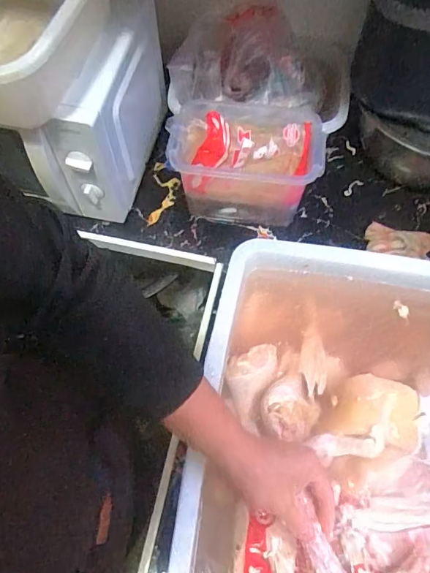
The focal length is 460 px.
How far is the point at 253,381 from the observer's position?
56.6cm

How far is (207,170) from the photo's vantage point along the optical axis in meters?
0.68

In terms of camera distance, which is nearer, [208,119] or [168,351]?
[168,351]

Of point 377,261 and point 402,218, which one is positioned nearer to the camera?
point 377,261

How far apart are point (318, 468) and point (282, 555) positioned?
0.10 metres

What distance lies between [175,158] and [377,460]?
1.619 ft

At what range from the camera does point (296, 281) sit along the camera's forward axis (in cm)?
62.1

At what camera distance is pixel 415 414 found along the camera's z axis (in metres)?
0.53

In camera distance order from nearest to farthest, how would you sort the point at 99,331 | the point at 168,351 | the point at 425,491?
the point at 99,331
the point at 168,351
the point at 425,491

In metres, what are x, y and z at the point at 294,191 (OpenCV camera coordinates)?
(0.120, -0.144, 0.694)

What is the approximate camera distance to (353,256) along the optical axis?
0.60 m

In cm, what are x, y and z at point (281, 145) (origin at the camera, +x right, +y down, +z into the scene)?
(10.1, -21.3, 69.3)

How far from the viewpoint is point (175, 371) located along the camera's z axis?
17.54 inches

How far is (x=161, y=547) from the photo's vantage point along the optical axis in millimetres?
582

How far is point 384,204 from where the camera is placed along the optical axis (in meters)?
0.80

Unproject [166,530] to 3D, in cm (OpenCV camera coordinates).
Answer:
(-6.2, 31.4, 58.8)

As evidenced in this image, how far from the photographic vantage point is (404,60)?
2.036 ft

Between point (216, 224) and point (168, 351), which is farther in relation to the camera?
point (216, 224)

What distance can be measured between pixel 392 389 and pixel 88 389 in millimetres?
351

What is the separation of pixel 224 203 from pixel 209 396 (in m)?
0.40

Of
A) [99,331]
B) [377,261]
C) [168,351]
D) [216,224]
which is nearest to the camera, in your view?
[99,331]

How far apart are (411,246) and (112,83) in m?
0.48

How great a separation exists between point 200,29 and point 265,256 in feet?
1.28
